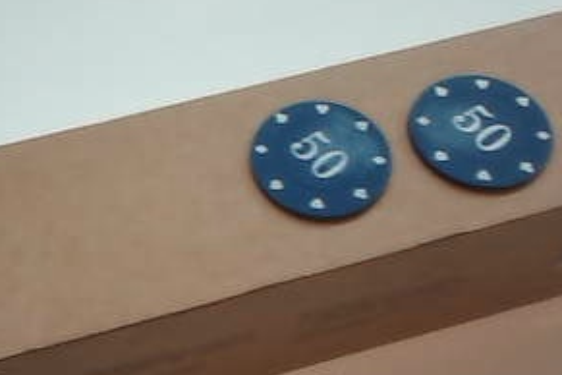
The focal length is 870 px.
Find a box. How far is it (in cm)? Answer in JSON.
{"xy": [112, 275], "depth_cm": 22.5}
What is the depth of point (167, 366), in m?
0.247
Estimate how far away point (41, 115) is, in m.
0.336
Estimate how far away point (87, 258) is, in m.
0.228
